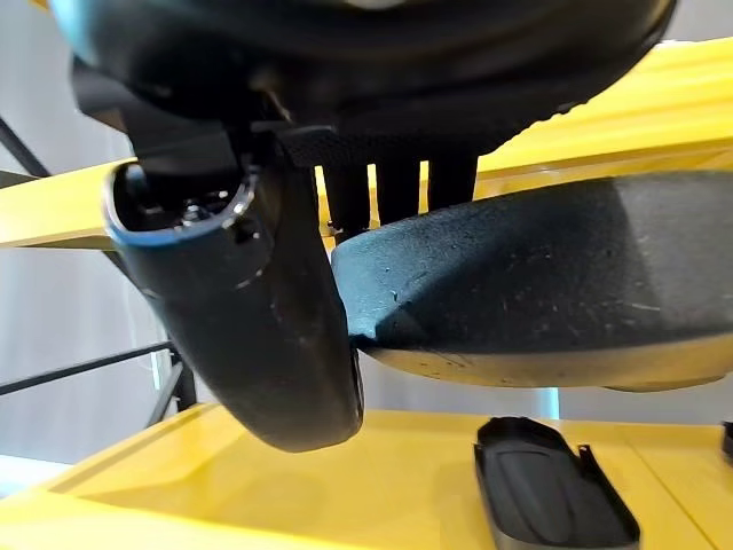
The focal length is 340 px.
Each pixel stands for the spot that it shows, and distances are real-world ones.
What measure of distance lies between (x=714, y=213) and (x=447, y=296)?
0.143 feet

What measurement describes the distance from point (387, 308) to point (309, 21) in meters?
0.053

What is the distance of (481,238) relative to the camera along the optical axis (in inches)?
2.75

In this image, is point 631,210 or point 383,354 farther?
point 383,354

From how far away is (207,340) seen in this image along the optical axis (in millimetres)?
61

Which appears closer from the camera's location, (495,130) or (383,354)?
(495,130)

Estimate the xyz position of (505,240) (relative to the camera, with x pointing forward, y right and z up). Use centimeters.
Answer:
(6.7, 2.7, 0.9)

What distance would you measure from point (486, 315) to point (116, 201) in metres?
0.065

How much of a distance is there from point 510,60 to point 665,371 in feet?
0.186

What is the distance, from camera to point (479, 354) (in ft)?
0.218

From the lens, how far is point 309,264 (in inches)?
2.52

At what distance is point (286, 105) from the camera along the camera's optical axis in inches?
2.03

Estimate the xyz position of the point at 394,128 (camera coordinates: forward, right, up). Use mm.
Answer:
(57, 5, 25)

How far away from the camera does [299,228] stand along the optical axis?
0.061 metres

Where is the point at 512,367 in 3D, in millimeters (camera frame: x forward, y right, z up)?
(66, 28, -16)

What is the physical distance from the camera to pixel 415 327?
7.4cm

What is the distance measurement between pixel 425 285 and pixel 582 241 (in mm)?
29

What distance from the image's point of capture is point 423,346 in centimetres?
7.3

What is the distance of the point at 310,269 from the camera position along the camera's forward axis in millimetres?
65

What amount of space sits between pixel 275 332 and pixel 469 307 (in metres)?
0.037
